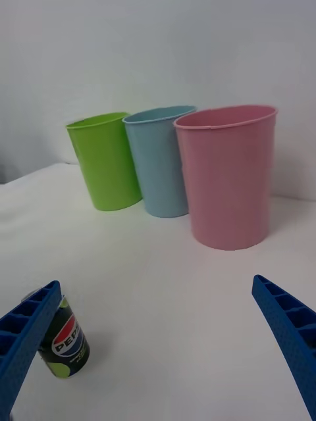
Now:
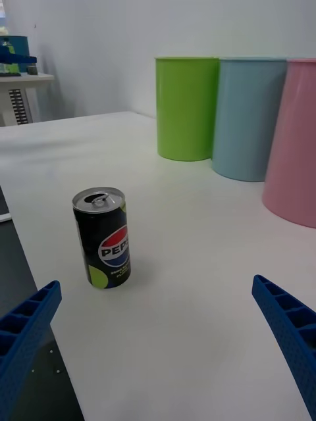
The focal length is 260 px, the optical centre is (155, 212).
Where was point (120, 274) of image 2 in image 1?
[80, 358]
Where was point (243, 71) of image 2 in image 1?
[144, 130]
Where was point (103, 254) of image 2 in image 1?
[58, 350]
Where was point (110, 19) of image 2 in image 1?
[16, 82]
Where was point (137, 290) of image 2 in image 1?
[98, 366]
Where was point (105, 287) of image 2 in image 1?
[69, 375]
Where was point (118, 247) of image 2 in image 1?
[70, 337]
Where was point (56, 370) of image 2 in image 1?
out of view
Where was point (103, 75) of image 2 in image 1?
[24, 133]
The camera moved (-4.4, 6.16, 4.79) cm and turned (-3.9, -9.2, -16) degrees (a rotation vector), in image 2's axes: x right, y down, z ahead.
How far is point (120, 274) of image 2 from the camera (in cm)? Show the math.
Match in image 1: (80, 358)
Lens distortion: small
Corrected for the turn = (80, 358) rotated by (3.9, 9.2, 16) degrees = (93, 312)
Shift in y = 312 - 274 = 38 px
Pixels from centre = 312 - 212 = 100 px
Depth = (focal length · move down - pixels from centre · move ahead) / shift = (260 · 6.16 - 100 · 4.79) / 38 = (1601.6 - 479) / 38 = 1122.6 / 38 = 29.5 cm
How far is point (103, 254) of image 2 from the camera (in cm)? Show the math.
Match in image 1: (58, 350)
Lens distortion: small
Corrected for the turn = (58, 350) rotated by (3.9, 9.2, 16) degrees = (76, 298)
Shift in y = 298 - 254 = 44 px
Pixels from centre = 298 - 212 = 86 px
Depth = (focal length · move down - pixels from centre · move ahead) / shift = (260 · 6.16 - 86 · 4.79) / 44 = (1601.6 - 411.94) / 44 = 1189.66 / 44 = 27.0 cm
